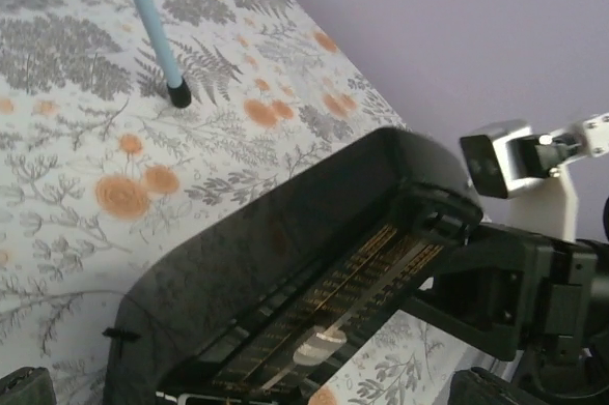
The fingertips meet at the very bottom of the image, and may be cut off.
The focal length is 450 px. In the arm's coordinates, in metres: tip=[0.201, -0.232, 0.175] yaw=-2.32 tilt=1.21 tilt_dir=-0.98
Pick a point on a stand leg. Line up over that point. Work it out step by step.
Stand leg: at (180, 91)
Spot straight below the gripper: below the picture
Gap right in the picture ≈ 0.010 m
Gap up in the picture ≈ 0.318 m
Picture right, in the arm's axes = (cos(yaw), sin(yaw)) = (cos(-2.32), sin(-2.32)) = (-0.681, -0.732)
Picture up, in the arm's axes = (-sin(yaw), cos(yaw)) = (0.732, -0.681)
Move = gap right × picture right + gap up × picture up = 0.010 × (-0.681, -0.732) + 0.318 × (0.732, -0.681) = (0.226, -0.224) m
New position = tip + move = (0.201, -0.232) + (0.226, -0.224) = (0.427, -0.456) m
Length of the move = √(0.226² + (-0.224)²) = 0.318 m
Lined up before the move (within 0.02 m)? 0.318 ≥ 0.02, so no
